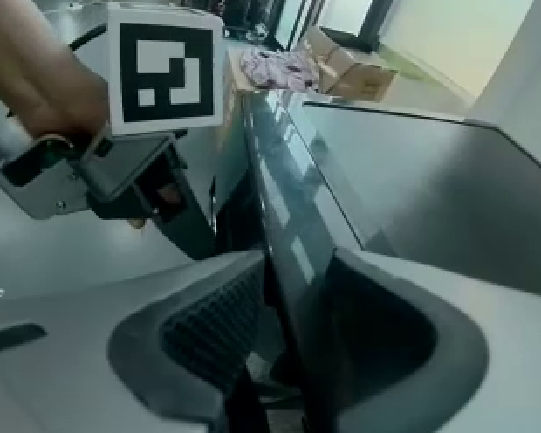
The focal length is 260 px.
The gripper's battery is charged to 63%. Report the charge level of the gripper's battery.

The gripper's battery is charged to 63%.

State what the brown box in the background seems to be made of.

Cardboard

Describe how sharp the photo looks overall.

The photo looks rather soft and slightly blurry.

In this picture, how far from the camera is pixel 517,84 in millimetres? Number only.

480

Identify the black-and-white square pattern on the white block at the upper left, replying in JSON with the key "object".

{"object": "fiducial marker"}

